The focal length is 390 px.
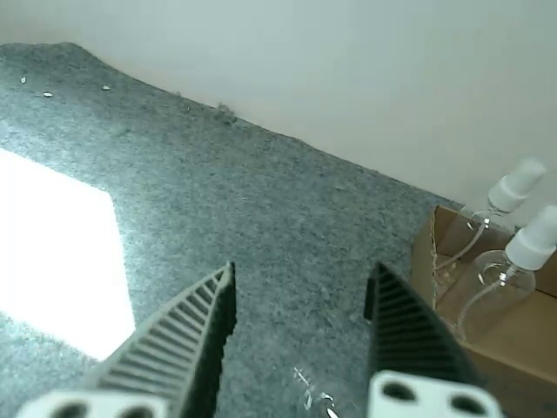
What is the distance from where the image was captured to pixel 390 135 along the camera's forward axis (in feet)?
1.803

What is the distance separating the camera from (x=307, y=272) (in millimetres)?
407

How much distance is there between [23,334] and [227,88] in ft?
1.374

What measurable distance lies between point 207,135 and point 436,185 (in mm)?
329

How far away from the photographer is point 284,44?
1.689 ft

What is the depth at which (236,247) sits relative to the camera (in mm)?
409

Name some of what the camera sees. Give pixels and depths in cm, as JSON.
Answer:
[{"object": "box", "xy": [497, 334], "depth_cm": 41.0}]

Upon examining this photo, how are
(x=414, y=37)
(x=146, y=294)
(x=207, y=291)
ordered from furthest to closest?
1. (x=414, y=37)
2. (x=146, y=294)
3. (x=207, y=291)

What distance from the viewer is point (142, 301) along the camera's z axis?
1.118 feet

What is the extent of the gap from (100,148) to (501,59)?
477mm

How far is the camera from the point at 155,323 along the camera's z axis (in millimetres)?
95

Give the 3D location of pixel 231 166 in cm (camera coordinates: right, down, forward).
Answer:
(-5.9, -5.8, 49.7)

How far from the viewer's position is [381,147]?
563 millimetres

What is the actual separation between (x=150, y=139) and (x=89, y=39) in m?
0.248

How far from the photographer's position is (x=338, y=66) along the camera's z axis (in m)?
0.513

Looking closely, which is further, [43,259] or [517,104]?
[517,104]

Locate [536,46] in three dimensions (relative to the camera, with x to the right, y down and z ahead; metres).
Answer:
(0.285, -0.182, 0.431)

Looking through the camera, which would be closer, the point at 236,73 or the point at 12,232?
the point at 12,232
